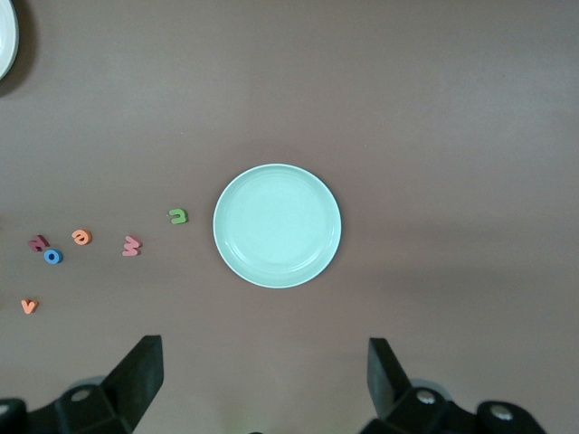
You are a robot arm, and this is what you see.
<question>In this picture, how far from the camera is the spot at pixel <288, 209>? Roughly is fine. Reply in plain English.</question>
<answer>It's roughly 0.56 metres from the lens.</answer>
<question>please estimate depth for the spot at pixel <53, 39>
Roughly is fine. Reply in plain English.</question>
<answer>It's about 0.52 metres away.</answer>
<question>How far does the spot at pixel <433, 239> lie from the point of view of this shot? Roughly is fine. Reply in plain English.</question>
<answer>0.57 metres from the camera.</answer>
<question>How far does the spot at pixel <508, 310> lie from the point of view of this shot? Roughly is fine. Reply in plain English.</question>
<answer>Roughly 0.59 metres from the viewpoint.</answer>
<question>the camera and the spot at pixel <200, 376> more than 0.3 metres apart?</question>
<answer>Yes</answer>
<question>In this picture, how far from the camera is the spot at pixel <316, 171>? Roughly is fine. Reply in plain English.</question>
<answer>That's 0.55 metres.</answer>
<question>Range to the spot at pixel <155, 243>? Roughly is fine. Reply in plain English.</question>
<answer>It's 0.58 metres away.</answer>
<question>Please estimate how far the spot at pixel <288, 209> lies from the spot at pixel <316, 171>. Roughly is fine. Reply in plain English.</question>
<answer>~0.07 metres</answer>
